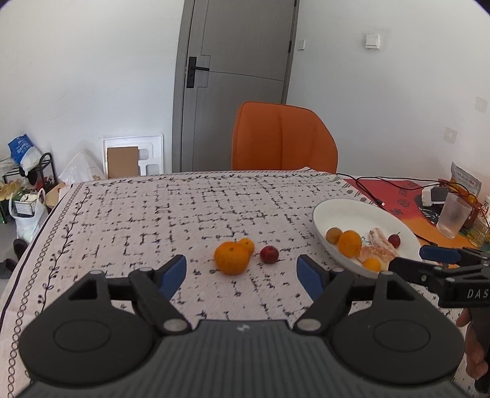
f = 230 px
Taking horizontal pixel position as a number rising toward the right, does the small yellow-brown round fruit near [336, 232] score lower than the small orange fruit near [232, 257]?
no
Someone behind the camera is looking at the small yellow-brown round fruit near [336, 232]. Which way should they turn their head to see the small orange fruit near [232, 257], left or right?
left
